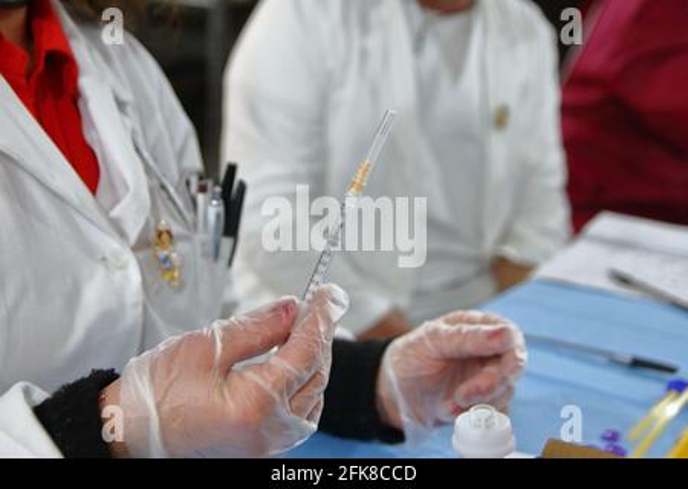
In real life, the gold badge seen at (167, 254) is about 4.9 centimetres long.
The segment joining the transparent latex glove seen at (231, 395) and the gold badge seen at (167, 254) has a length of 21.1 centimetres.
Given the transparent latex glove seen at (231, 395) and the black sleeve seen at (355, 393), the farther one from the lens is the black sleeve.
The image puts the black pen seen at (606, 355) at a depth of 109.5 centimetres.
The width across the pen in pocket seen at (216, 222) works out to 1.1 centimetres.
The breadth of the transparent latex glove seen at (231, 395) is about 8.4 centimetres.
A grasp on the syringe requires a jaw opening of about 0.8 centimetres.
